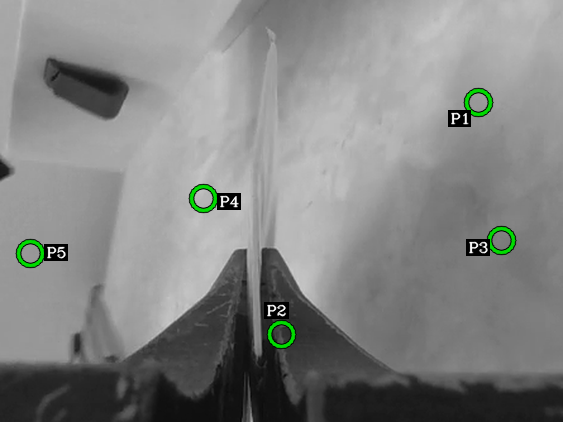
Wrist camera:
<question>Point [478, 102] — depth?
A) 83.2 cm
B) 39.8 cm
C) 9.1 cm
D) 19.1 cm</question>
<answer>D</answer>
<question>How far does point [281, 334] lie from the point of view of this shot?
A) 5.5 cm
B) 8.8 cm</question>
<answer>B</answer>
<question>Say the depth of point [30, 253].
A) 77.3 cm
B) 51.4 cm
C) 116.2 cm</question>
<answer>A</answer>
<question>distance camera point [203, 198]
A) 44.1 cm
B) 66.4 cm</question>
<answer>A</answer>
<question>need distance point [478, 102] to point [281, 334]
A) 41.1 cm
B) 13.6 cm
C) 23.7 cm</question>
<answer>B</answer>
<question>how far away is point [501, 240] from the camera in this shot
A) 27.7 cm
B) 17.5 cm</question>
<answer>B</answer>
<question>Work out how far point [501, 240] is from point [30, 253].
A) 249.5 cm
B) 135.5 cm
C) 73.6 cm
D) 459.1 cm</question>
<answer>C</answer>
